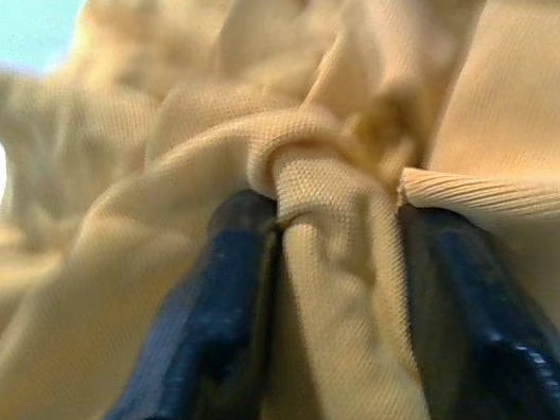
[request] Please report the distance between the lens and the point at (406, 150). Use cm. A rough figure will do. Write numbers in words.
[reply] Ten centimetres.
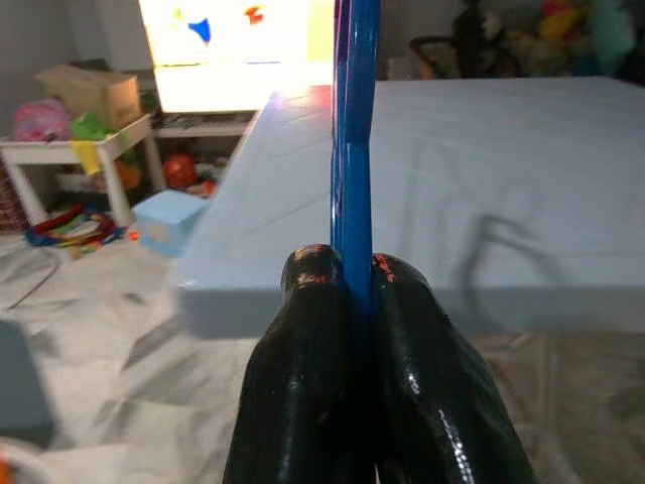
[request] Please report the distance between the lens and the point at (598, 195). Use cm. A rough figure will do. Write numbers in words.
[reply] Thirty-seven centimetres.
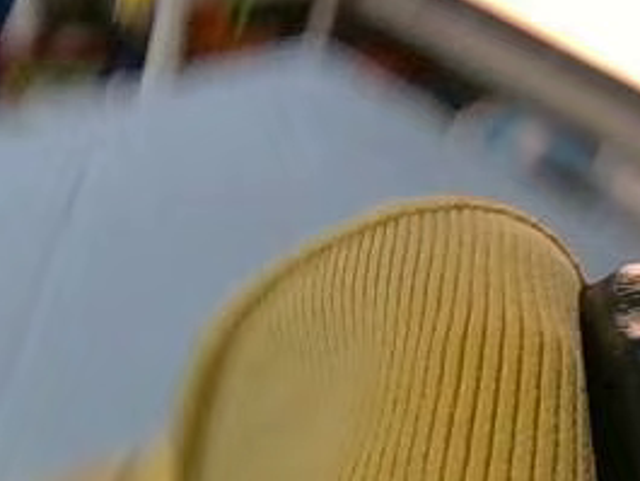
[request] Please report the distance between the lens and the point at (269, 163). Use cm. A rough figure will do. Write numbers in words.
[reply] Fifty-seven centimetres.
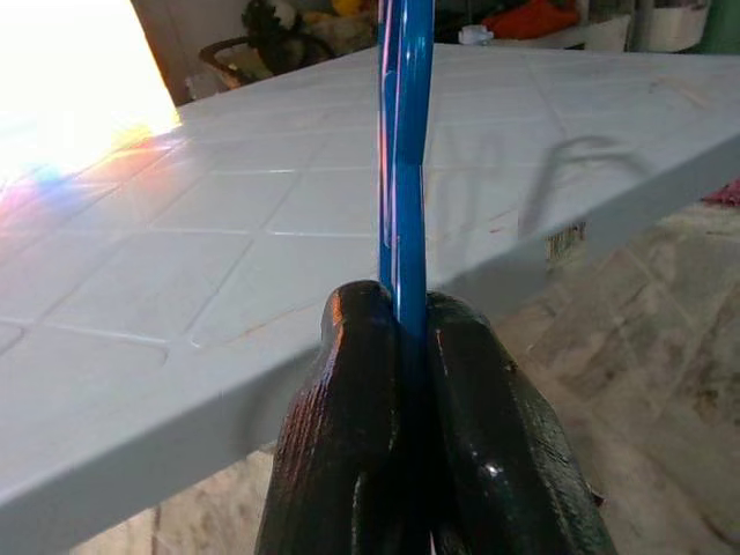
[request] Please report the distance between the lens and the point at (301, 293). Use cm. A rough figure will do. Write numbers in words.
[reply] Twenty-five centimetres.
